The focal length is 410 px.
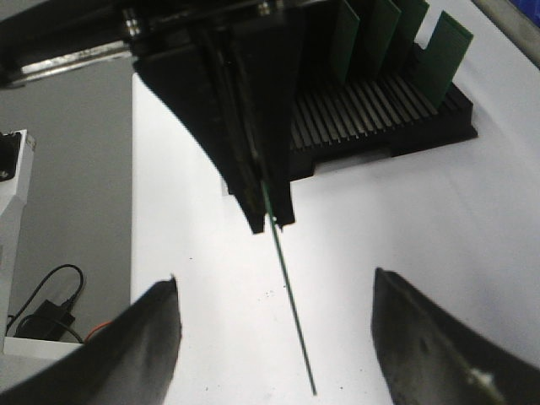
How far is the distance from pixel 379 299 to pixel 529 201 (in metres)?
0.348

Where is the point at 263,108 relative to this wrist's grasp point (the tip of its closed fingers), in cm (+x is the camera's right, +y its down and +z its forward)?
(-0.4, -5.9, 1.5)

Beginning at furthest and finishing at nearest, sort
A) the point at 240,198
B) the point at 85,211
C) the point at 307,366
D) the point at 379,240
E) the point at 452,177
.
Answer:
the point at 85,211 → the point at 452,177 → the point at 379,240 → the point at 307,366 → the point at 240,198

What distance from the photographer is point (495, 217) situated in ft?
1.244

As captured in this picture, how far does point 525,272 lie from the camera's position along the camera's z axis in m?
0.345

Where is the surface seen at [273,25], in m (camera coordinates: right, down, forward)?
(0.002, -0.047, 0.118)

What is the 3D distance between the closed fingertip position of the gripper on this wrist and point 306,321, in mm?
244

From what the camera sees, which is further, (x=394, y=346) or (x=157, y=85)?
(x=157, y=85)

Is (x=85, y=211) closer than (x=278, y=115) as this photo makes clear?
No

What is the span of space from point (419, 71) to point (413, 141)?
7.9 cm

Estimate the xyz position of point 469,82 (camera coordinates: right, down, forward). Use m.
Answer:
(0.233, -0.128, 0.484)

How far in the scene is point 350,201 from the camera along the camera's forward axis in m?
0.412

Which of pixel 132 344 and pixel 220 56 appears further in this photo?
pixel 220 56

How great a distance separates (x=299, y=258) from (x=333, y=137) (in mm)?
127

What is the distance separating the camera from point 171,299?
10.5 cm

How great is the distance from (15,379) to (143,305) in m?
0.646

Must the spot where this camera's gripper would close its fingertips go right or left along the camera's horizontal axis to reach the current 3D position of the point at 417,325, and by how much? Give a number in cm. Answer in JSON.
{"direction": "right", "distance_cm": 2.8}

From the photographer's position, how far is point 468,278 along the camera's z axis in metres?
0.349

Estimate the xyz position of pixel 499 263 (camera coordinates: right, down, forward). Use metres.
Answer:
(0.195, 0.060, 0.353)

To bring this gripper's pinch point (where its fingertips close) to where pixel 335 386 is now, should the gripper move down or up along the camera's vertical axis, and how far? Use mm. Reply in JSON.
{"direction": "down", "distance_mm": 113}

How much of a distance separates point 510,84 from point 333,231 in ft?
0.905

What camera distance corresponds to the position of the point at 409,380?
9.1 centimetres

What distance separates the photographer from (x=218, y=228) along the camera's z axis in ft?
1.357

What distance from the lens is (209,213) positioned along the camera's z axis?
1.399ft

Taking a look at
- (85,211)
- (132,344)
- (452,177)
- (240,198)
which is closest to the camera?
(132,344)

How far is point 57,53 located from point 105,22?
0.019 meters

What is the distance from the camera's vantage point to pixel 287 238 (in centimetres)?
39.6
